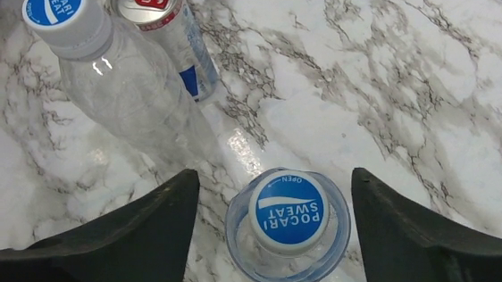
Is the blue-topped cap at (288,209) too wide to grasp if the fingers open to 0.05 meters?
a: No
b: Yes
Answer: a: No
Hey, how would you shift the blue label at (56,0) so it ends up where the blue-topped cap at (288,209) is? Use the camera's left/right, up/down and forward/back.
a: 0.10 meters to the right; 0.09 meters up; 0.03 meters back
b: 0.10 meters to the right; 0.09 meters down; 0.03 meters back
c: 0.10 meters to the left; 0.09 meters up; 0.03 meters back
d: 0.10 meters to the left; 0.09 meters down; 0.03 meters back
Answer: b: 0.10 meters to the right; 0.09 meters down; 0.03 meters back
